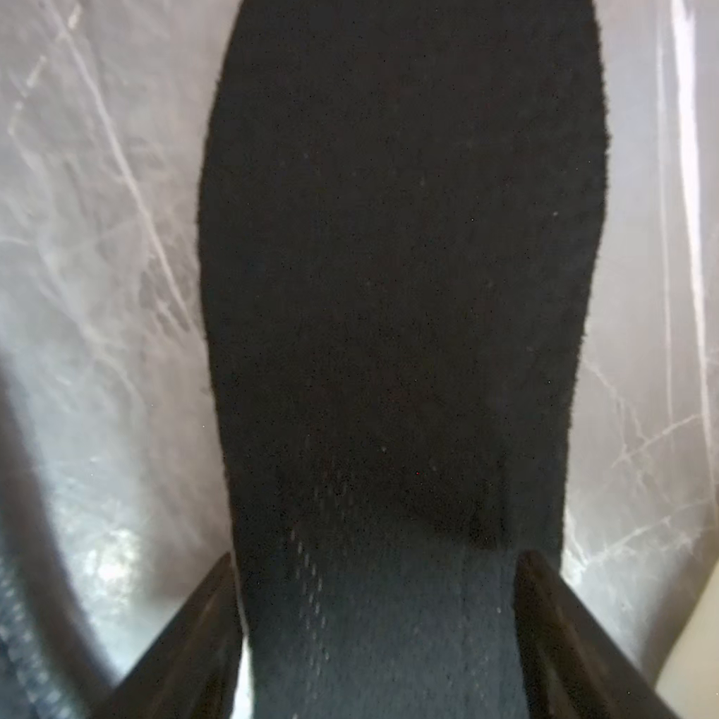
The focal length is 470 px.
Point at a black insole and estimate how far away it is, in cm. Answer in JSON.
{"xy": [407, 166], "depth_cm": 8.9}
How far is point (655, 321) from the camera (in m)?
0.115
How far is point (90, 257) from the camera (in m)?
0.084
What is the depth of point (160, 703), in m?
0.060
